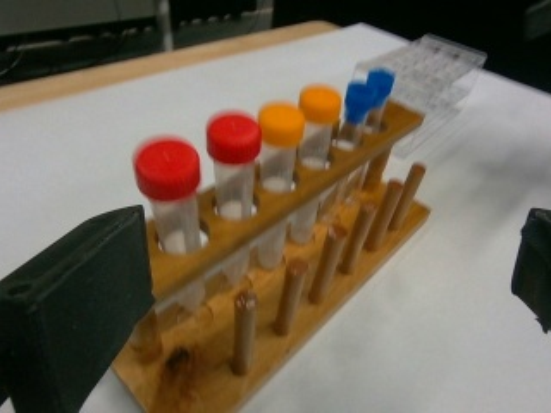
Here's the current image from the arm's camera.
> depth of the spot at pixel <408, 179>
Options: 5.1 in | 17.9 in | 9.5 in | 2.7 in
9.5 in
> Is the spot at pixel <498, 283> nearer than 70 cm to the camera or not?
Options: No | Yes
Yes
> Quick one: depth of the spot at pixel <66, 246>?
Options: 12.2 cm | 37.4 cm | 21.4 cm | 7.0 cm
7.0 cm
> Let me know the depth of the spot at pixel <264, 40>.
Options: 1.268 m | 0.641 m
0.641 m
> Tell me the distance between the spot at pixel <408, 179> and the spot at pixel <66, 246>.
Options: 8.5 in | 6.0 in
8.5 in
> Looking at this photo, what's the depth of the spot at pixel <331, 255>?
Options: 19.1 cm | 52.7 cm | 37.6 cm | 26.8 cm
19.1 cm
